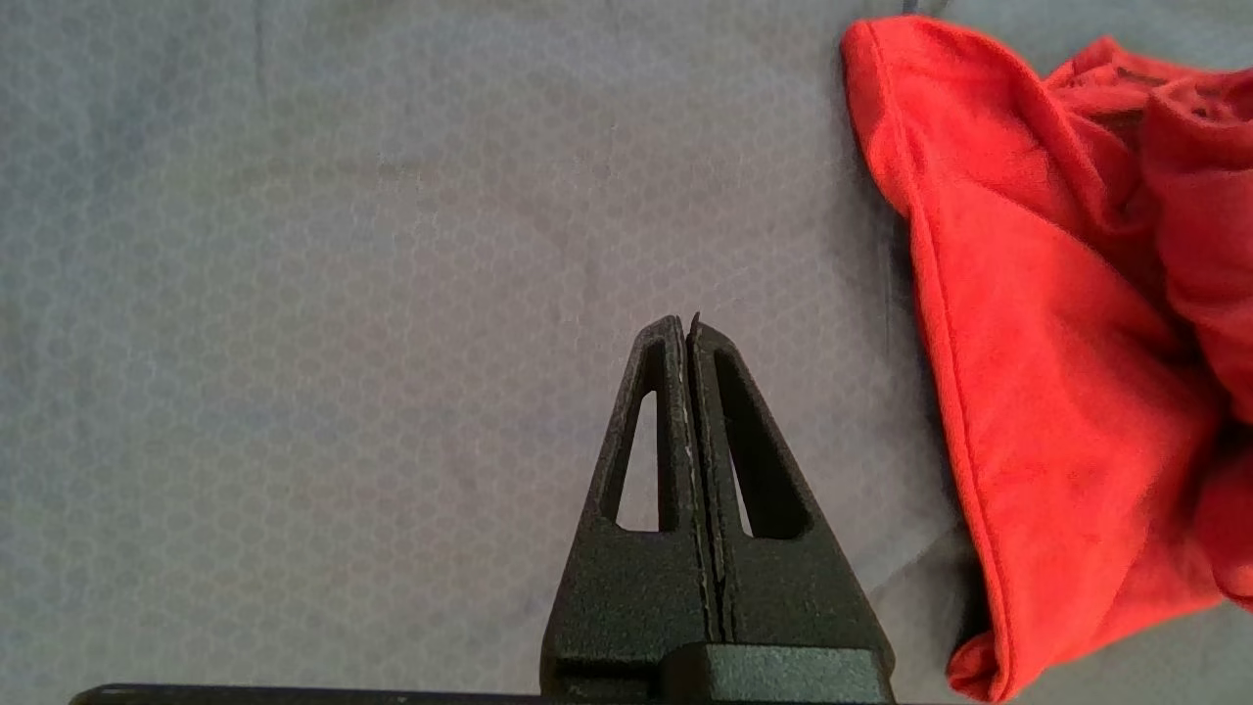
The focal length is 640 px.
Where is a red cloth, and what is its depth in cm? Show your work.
Pixel: (1068, 179)
Edges: (1048, 77), (1145, 626)
Apparent size = sqrt((1145 - 1048)^2 + (626 - 77)^2) = 558 px
Actual size: about 24.1 cm
Depth = focal length * actual size / apparent size = 640 * 24.1 / 558 = 27.6 cm
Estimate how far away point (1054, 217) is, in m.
0.269
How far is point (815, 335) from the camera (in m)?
0.253
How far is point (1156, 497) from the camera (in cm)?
26.7
